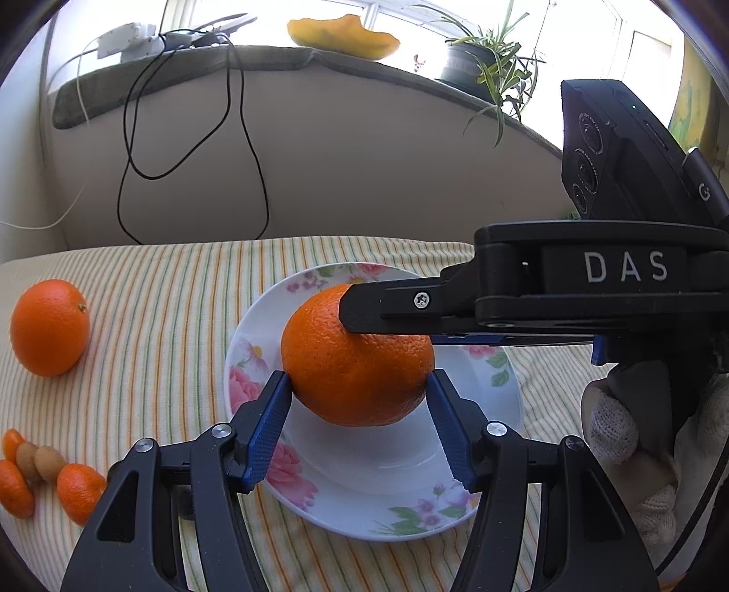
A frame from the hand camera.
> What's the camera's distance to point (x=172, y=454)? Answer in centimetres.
I'd say 6.1 centimetres.
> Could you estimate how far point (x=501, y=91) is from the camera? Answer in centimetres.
About 26.5 centimetres from the camera.
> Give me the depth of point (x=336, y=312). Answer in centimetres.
Roughly 11.4 centimetres.
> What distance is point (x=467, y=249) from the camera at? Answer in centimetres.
31.1 centimetres or so.
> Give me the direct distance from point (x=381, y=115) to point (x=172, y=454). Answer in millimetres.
That's roughly 438 millimetres.
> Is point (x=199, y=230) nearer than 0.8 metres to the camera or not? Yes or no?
Yes
